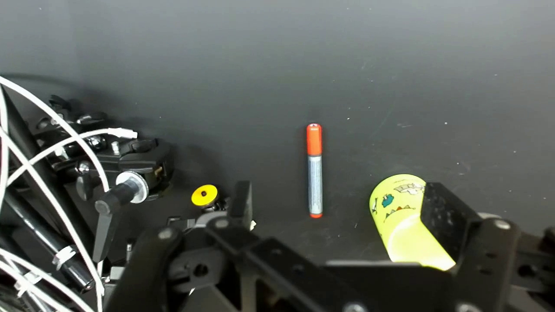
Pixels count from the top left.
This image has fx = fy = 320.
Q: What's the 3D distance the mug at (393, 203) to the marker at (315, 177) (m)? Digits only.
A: 0.098
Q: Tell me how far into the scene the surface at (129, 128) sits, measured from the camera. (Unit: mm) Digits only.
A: 412
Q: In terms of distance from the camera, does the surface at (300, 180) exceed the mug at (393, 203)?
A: yes
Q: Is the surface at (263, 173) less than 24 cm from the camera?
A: no
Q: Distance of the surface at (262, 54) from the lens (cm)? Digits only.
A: 37.3
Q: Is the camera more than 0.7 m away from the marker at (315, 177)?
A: no
